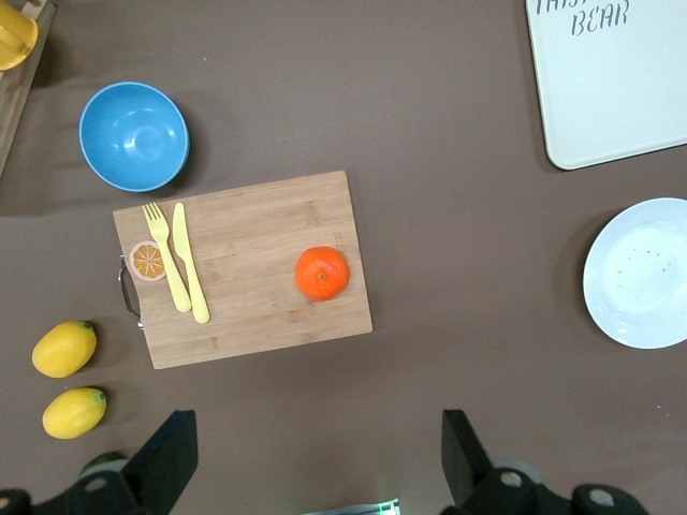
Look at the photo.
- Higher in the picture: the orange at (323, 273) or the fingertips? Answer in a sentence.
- In the picture, the orange at (323, 273) appears higher than the fingertips.
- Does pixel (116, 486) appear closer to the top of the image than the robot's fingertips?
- No.
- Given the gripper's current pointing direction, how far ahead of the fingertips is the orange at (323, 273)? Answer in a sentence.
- Measured along the approach axis, the fingertips are short of the orange at (323, 273) by 14.9 inches.
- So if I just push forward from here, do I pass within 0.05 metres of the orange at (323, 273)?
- Yes
